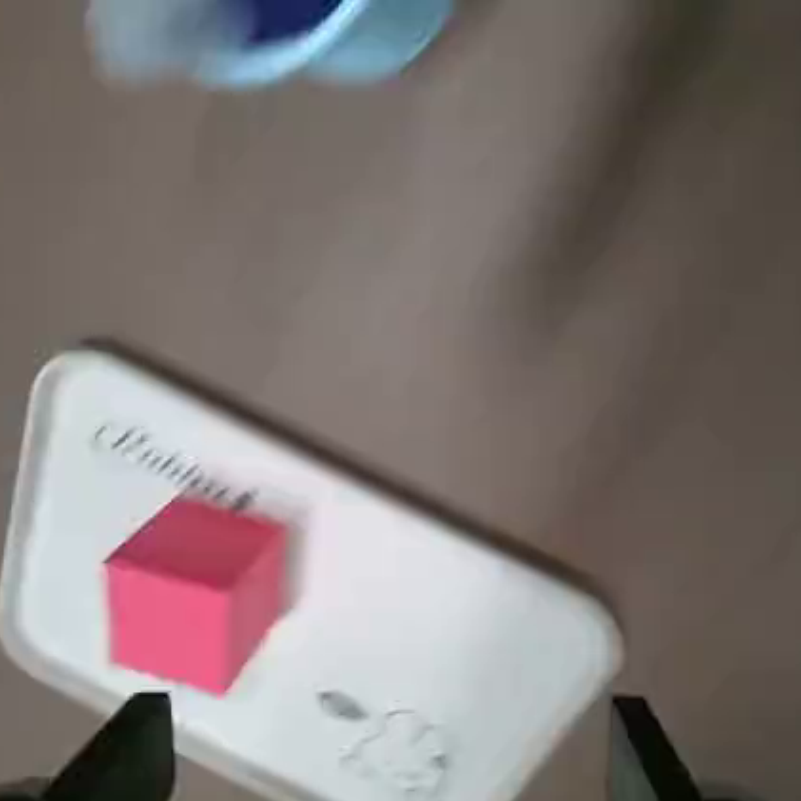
Width of the white tray at 432,661 please. Give it in inches. Number only. 12.5
Would the block at 195,581 go between two walls 6.1 inches apart? (Y/N) Y
How far from the camera would you say the white tray at 432,661 is (inches)? Number only. 15.2
